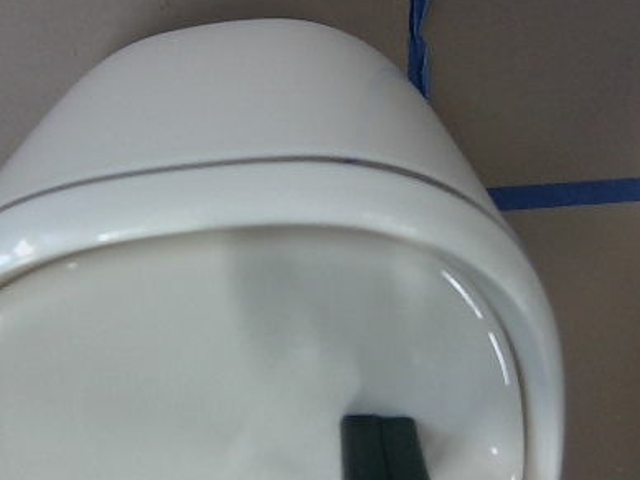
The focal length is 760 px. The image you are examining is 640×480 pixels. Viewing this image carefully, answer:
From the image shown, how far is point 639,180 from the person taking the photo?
10.97 inches

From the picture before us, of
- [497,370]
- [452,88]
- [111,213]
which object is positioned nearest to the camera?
[111,213]

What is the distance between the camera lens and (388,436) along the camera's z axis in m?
0.151

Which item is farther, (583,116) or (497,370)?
(583,116)

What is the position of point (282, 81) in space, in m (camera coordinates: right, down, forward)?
(-0.009, -0.038, 0.181)

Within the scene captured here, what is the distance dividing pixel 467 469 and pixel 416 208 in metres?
0.062

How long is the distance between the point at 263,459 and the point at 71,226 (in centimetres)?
6.2

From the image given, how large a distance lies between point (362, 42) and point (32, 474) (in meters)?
0.159

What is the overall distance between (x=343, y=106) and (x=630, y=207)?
159mm

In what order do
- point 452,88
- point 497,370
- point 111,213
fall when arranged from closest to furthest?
1. point 111,213
2. point 497,370
3. point 452,88

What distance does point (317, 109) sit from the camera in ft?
0.551

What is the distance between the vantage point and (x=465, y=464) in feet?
0.537

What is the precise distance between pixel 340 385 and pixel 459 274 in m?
0.032

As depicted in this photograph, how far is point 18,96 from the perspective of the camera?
249 millimetres

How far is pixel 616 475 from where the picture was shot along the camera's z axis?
0.361 metres

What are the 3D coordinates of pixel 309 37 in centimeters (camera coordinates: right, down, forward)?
(-0.3, -6.0, 22.0)

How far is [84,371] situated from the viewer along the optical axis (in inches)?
5.67

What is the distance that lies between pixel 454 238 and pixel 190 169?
50 mm

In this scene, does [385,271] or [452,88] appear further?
[452,88]

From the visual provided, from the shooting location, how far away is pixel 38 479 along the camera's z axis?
0.505 feet

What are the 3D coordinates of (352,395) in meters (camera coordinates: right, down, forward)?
(0.006, 0.030, 0.153)

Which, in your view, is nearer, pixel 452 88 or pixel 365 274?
pixel 365 274

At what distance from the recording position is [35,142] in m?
0.179
